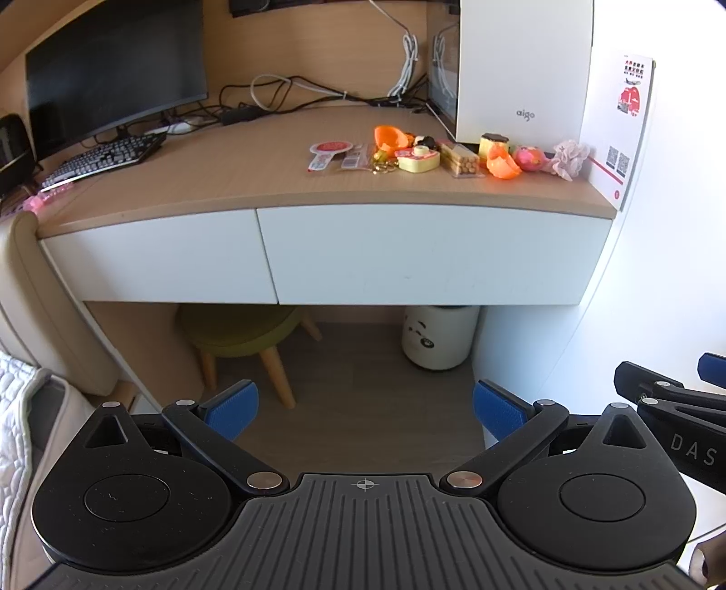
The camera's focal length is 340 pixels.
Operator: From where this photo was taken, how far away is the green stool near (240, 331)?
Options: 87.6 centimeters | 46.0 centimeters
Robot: 87.6 centimeters
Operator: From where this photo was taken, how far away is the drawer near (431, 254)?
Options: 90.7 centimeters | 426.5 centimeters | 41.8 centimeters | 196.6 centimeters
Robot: 41.8 centimeters
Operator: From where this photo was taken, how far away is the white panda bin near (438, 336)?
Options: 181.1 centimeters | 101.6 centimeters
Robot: 101.6 centimeters
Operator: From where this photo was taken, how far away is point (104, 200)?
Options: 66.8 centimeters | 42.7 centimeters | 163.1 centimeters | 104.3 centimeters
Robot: 42.7 centimeters
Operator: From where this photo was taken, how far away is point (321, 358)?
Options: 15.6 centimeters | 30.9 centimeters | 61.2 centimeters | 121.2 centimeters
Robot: 121.2 centimeters
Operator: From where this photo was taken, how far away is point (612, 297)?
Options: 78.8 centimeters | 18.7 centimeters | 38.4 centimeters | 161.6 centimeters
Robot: 38.4 centimeters
